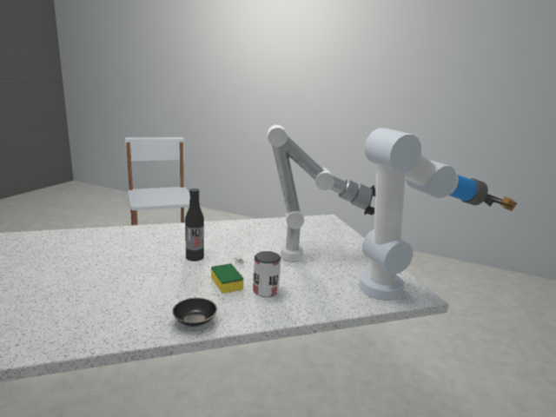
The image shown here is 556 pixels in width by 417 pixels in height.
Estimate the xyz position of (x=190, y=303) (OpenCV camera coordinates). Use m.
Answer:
(-0.222, 0.242, 1.011)

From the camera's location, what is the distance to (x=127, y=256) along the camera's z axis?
4.181ft

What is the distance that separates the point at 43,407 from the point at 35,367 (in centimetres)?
108.4

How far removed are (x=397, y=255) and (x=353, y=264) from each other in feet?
0.839

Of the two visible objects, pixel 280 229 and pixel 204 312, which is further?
pixel 280 229

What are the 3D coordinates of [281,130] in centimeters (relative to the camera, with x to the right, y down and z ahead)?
(0.9, -22.9, 117.1)

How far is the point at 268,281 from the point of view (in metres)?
1.077

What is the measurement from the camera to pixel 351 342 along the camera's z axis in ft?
7.102

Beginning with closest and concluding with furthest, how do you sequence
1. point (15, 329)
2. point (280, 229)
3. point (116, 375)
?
point (15, 329)
point (280, 229)
point (116, 375)

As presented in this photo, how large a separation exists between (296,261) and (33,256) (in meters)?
0.826

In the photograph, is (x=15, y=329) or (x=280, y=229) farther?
(x=280, y=229)

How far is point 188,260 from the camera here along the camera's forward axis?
1.276 meters

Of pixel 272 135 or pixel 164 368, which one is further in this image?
pixel 164 368

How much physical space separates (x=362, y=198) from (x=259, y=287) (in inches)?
17.11

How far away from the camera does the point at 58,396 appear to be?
1.698m

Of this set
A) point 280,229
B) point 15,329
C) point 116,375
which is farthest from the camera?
point 116,375

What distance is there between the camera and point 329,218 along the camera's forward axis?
1733mm

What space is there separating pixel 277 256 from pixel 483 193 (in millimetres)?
658

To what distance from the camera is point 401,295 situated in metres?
1.141

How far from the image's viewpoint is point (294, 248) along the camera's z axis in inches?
51.50

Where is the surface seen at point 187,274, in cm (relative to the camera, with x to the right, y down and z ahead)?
(-27.3, 19.7, 119.2)

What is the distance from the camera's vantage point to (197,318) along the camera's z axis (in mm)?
979

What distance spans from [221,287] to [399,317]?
1.618ft
